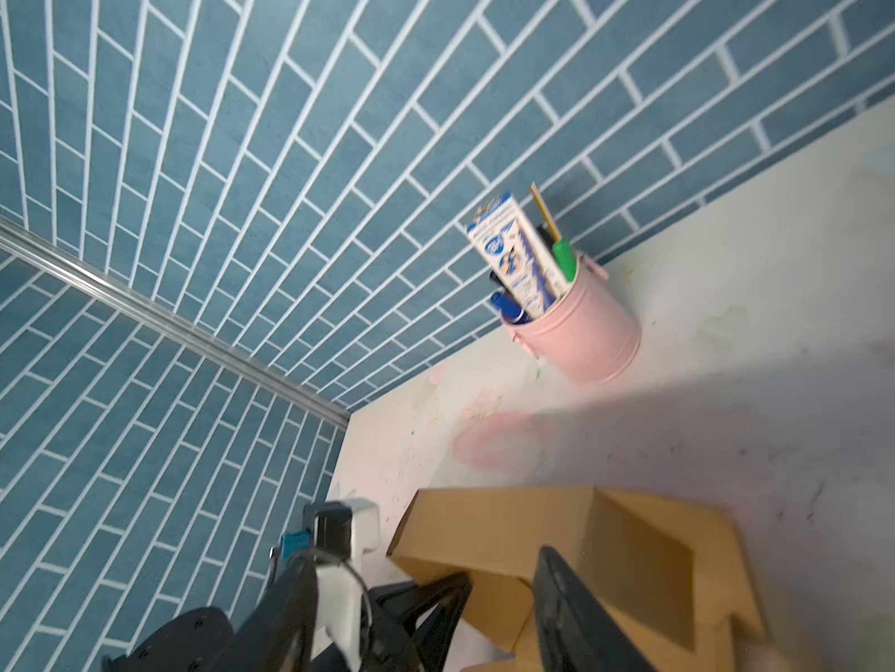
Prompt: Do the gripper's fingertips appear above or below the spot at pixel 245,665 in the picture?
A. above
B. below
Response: A

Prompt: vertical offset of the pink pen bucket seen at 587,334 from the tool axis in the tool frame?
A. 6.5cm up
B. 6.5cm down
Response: B

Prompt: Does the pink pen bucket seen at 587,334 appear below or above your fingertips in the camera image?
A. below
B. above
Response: B

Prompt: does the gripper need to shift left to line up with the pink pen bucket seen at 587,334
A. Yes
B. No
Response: B

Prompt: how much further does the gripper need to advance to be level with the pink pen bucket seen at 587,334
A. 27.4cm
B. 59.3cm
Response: A

